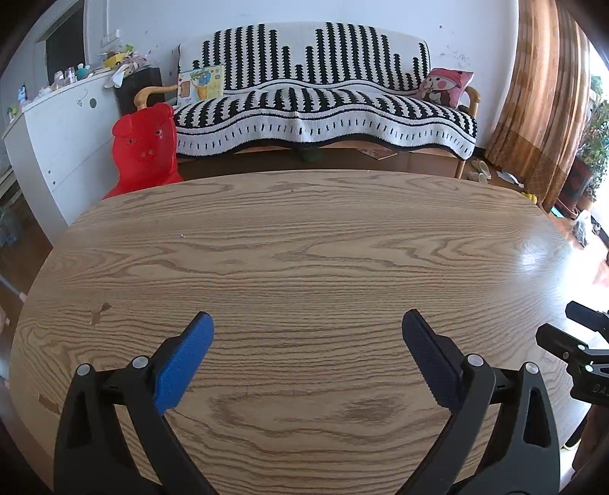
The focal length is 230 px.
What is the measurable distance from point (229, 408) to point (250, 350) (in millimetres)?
56

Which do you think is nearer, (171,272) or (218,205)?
(171,272)

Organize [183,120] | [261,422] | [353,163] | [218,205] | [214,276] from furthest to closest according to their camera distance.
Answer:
[353,163], [183,120], [218,205], [214,276], [261,422]

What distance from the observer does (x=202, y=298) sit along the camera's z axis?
22.0 centimetres

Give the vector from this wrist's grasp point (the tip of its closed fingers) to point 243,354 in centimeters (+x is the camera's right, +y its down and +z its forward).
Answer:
(-5.3, 5.8, 5.1)

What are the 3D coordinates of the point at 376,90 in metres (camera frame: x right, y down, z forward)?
(0.415, -0.908, 1.095)

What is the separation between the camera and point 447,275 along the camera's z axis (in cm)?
23.6

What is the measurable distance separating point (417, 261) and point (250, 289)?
190 millimetres

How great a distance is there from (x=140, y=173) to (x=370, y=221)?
0.903 m

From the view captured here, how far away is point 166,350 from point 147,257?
0.806 ft

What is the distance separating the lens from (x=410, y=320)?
97 millimetres

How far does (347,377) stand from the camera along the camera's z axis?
0.551 ft

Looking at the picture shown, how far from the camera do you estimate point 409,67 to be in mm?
1023

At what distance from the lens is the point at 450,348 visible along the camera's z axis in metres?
0.070

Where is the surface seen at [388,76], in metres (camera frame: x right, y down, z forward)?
(0.496, -1.013, 1.056)

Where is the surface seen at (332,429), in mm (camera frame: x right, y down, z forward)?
(21, 139, 137)

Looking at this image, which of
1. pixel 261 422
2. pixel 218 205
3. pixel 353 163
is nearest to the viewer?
pixel 261 422

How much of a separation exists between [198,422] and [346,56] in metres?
1.551

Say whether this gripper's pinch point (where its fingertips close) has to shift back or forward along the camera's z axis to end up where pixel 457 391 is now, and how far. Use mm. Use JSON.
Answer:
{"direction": "back", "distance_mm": 77}

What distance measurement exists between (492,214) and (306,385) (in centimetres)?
41.1

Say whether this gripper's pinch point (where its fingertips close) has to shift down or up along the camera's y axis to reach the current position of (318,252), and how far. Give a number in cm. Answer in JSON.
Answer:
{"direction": "up", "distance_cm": 2.8}

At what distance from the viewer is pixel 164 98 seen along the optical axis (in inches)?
38.70

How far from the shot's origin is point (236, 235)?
0.285 m

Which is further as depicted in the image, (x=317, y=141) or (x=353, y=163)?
(x=353, y=163)

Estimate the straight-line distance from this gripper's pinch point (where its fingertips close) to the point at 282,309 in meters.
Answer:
0.090

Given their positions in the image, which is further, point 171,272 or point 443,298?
point 171,272

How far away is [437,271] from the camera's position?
0.790 feet
